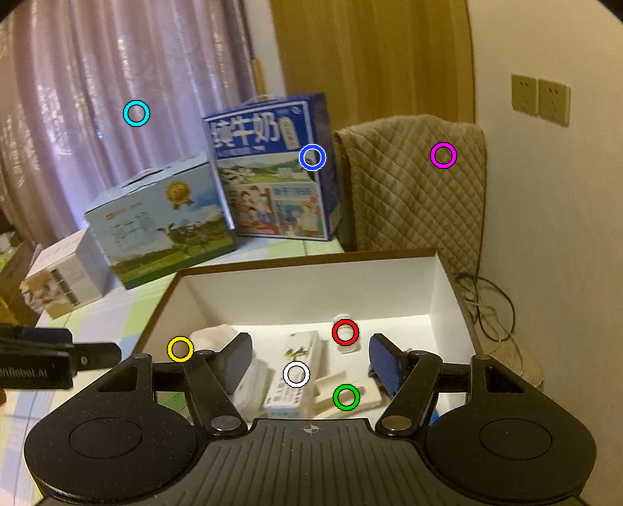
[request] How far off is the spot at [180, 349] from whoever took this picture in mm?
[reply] 351 mm
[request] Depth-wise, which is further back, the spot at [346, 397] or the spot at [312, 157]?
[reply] the spot at [312, 157]
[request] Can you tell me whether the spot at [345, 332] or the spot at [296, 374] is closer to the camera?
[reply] the spot at [296, 374]
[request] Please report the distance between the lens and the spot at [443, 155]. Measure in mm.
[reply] 624 mm
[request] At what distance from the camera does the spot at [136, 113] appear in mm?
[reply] 1095 mm
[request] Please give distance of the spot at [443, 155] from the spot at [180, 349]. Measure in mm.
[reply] 689 mm
